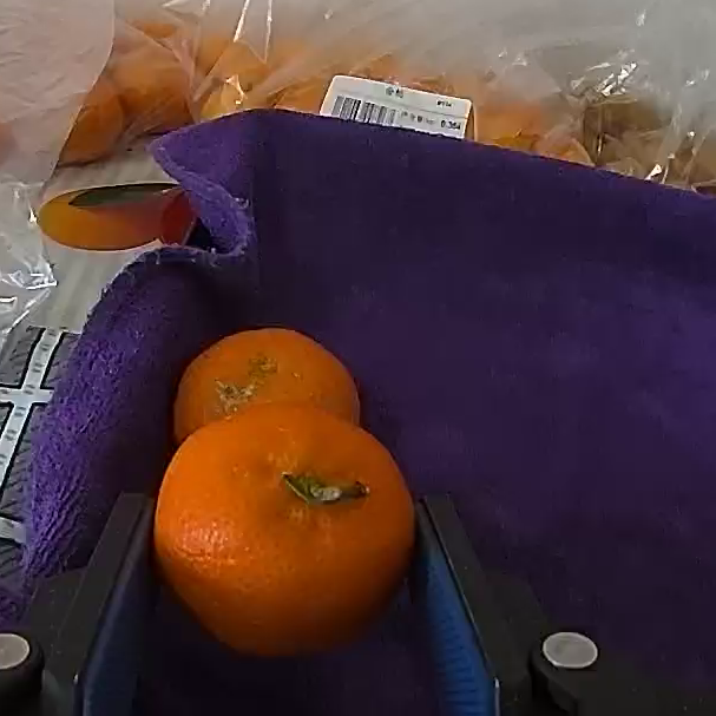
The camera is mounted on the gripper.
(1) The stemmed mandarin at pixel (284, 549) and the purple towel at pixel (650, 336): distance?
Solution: My estimate is 17.0 cm.
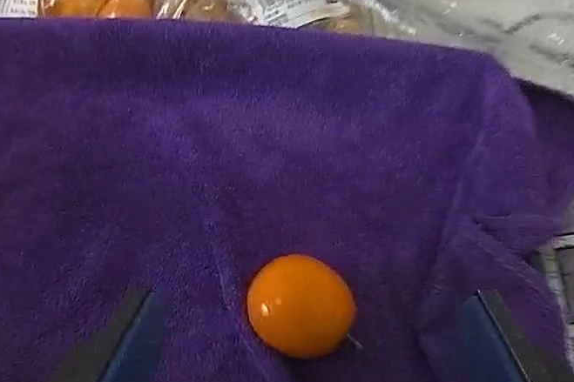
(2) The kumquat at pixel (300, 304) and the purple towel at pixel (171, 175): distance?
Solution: My estimate is 8.9 cm.
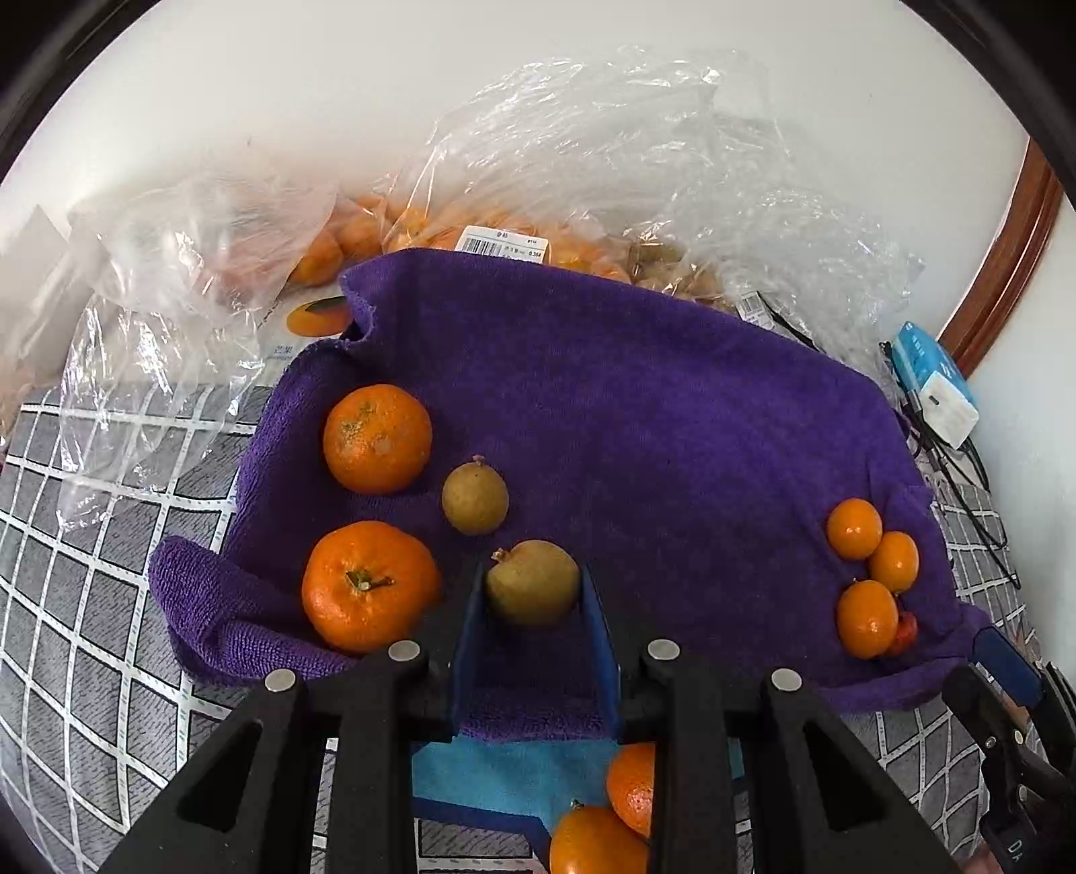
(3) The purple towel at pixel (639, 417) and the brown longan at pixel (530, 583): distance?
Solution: My estimate is 11.6 cm.
